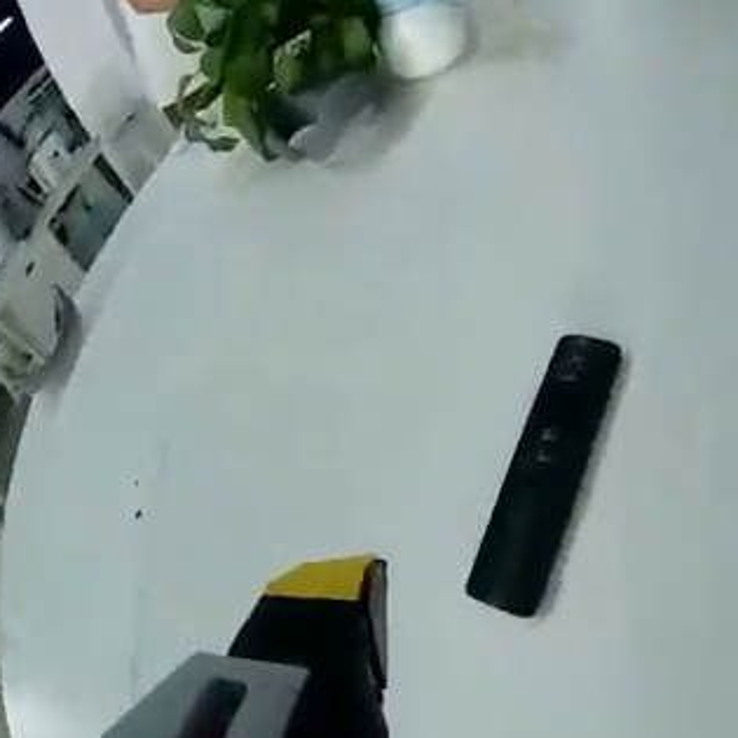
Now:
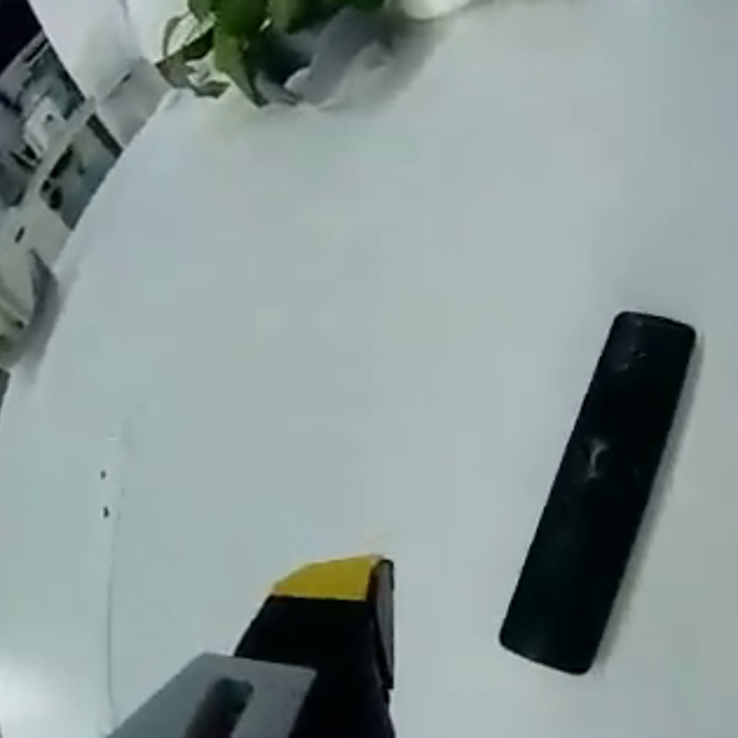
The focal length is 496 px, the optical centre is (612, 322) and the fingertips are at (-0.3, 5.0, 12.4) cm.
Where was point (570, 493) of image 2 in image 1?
[523, 474]
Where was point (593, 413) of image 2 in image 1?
[542, 411]
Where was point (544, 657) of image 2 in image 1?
[502, 604]
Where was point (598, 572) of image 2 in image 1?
[542, 541]
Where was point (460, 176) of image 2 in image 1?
[442, 226]
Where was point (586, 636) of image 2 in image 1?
[534, 587]
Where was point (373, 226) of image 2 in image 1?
[370, 270]
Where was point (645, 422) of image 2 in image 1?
[581, 419]
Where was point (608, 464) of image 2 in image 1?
[553, 451]
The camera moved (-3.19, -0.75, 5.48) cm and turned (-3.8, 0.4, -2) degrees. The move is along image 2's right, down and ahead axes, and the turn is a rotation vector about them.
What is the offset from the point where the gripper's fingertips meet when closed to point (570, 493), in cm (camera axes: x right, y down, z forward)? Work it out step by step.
In image 1: (523, 474)
Lens distortion: small
With the camera's turn undone = (523, 474) rotated by (3.8, -0.4, 2) degrees = (516, 436)
Parallax in y = 436 - 493 = -57 px
Pixels from centre = 436 - 322 = 114 px
Depth = (focal length · move down - pixels from centre · move ahead) / parallax = (496 · (-0.75) - 114 · 5.48) / (-57) = (-372 - 624.72) / (-57) = -996.72 / (-57) = 17.5 cm
Right of the camera ≈ -1.6 cm
Down from the camera ≈ 6.3 cm
Offset = (right, down, depth) - fingertips = (-1.6, 6.3, 17.5) - (-0.3, 5.0, 12.4) = (-1.3, 1.3, 5.1) cm
Between the fingers? no
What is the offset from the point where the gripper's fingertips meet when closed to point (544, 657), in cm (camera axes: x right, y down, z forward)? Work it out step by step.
In image 1: (502, 604)
Lens distortion: too large to triangulate
Estimated depth ≈ 15.0 cm
Right of the camera ≈ -2.5 cm
Down from the camera ≈ 12.2 cm
Offset = (right, down, depth) - fingertips = (-2.5, 12.2, 15.0) - (-0.3, 5.0, 12.4) = (-2.2, 7.2, 2.6) cm
Between the fingers? no
